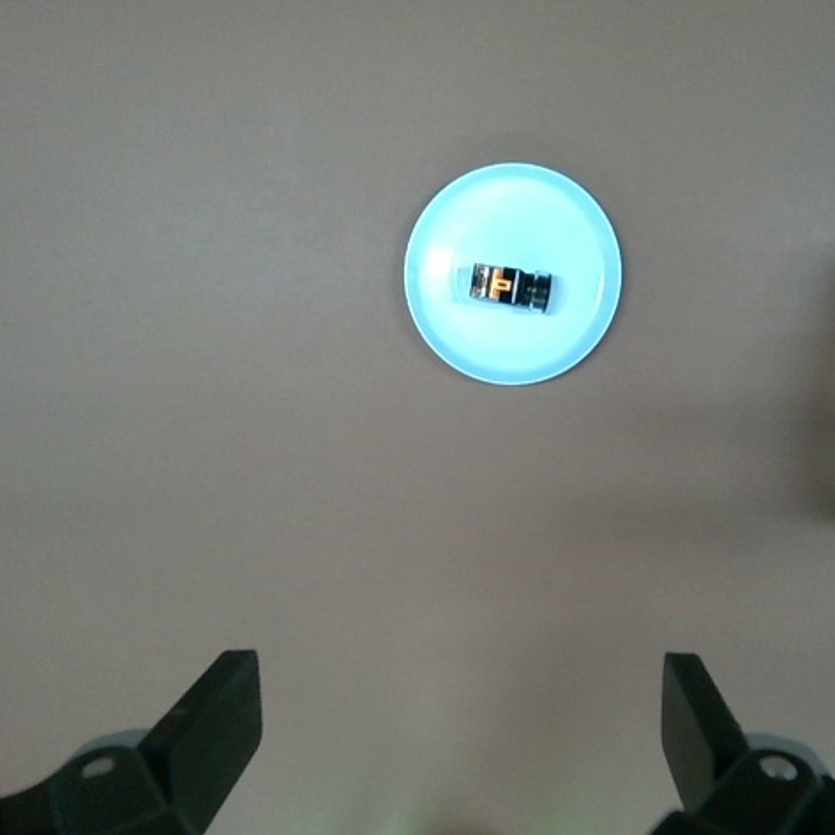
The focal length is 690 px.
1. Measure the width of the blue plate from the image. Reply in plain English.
roughly 185 mm
